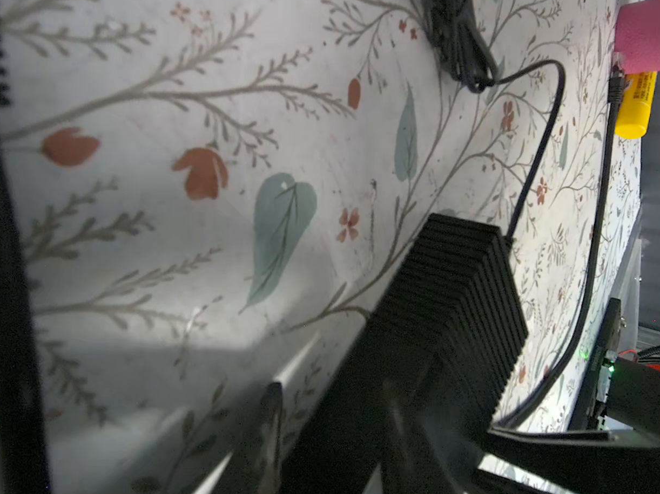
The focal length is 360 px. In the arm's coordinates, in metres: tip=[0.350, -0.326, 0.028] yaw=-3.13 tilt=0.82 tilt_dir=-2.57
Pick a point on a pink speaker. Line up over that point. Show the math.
Pink speaker: pixel (659, 29)
Where the gripper would land: (293, 382)
Error right in the image ≈ 0.373 m
Error up in the image ≈ 0.170 m
Image right, in the arm's axes = (cos(yaw), sin(yaw)) = (cos(-3.13), sin(-3.13)) = (-1.000, -0.012)
Image up, in the arm's axes = (-sin(yaw), cos(yaw)) = (0.012, -1.000)
Move = error right × image right + error up × image up = 0.373 × (-1.000, -0.012) + 0.170 × (0.012, -1.000) = (-0.371, -0.174) m
New position = tip + move = (0.350, -0.326) + (-0.371, -0.174) = (-0.021, -0.500) m
Length of the move = √((-0.371)² + (-0.174)²) = 0.410 m
Lined up before moving (within 0.02 m)? 0.410 ≥ 0.02, so no
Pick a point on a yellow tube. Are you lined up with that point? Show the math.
Yellow tube: pixel (634, 112)
Where the gripper would land: (293, 382)
Error right in the image ≈ 0.412 m
Error up in the image ≈ 0.108 m
Image right, in the arm's axes = (cos(yaw), sin(yaw)) = (cos(-3.13), sin(-3.13)) = (-1.000, -0.012)
Image up, in the arm's axes = (-sin(yaw), cos(yaw)) = (0.012, -1.000)
Move = error right × image right + error up × image up = 0.412 × (-1.000, -0.012) + 0.108 × (0.012, -1.000) = (-0.411, -0.113) m
New position = tip + move = (0.350, -0.326) + (-0.411, -0.113) = (-0.061, -0.439) m
Length of the move = √((-0.411)² + (-0.113)²) = 0.426 m
Lined up (within 0.02 m)? 0.426 ≥ 0.02, so no
